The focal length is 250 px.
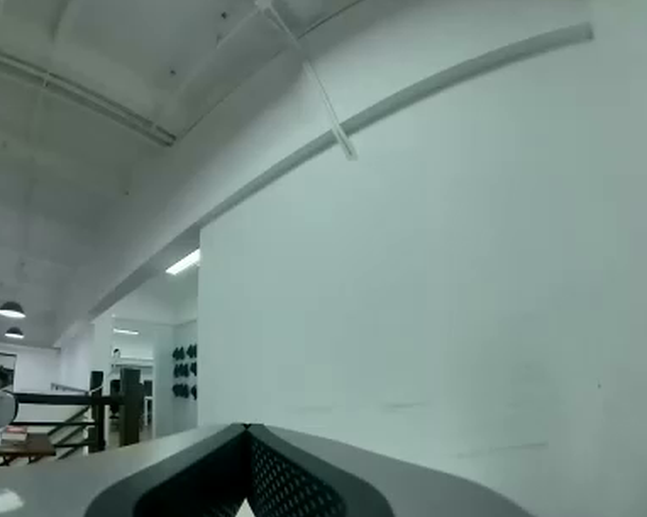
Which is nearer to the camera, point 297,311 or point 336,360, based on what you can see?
point 336,360

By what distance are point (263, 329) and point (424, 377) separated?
618mm

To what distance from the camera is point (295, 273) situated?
1003 millimetres

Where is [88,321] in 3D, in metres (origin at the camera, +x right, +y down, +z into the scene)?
(-3.421, 0.833, 2.670)

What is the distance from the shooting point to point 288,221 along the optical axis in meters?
1.109

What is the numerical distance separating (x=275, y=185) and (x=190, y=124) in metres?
1.404

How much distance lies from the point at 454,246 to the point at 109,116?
251.6 centimetres

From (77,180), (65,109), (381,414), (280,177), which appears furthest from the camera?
(77,180)

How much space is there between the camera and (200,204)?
1.453 metres

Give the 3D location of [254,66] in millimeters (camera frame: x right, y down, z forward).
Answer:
(-413, -1418, 1657)

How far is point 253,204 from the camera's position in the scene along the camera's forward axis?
49.99 inches

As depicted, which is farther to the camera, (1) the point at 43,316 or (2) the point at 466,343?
(1) the point at 43,316

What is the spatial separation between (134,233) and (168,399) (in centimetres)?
320.6

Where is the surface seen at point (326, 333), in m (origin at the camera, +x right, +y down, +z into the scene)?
(0.015, 0.252, 0.861)

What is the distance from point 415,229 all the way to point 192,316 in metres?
3.906

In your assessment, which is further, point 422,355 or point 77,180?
point 77,180

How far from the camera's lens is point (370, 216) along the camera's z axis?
93.0cm

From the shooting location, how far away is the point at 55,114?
4.706ft

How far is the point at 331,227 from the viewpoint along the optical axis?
994 millimetres

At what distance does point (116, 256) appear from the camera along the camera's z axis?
2.154m

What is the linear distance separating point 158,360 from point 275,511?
486.7 centimetres

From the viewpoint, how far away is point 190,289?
12.857 feet

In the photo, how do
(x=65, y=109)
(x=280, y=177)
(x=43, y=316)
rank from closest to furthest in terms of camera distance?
(x=280, y=177) < (x=65, y=109) < (x=43, y=316)
